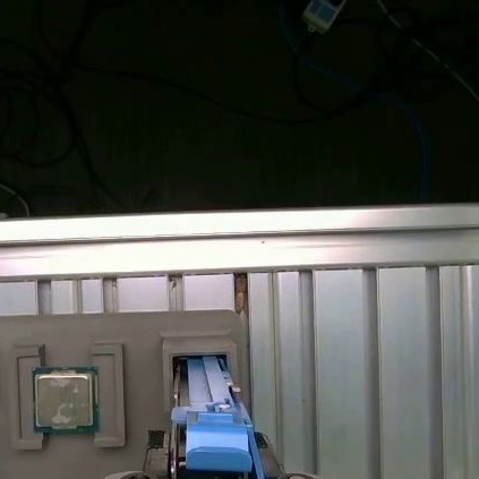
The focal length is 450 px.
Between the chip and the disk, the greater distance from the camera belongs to the chip.
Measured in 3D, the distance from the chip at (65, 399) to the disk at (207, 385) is 10 centimeters.
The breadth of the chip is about 4 centimeters.
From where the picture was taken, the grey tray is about 26 centimeters away.
